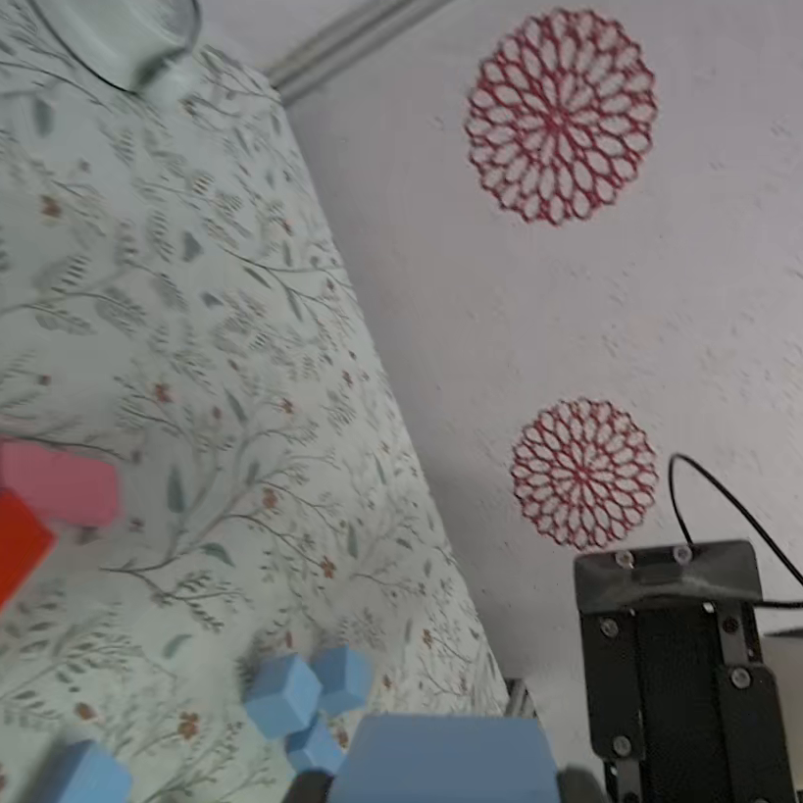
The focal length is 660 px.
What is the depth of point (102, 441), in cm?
33.3
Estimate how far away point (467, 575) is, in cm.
82.0
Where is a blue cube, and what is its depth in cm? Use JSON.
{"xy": [280, 699], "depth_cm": 36.8}
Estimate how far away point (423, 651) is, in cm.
56.8
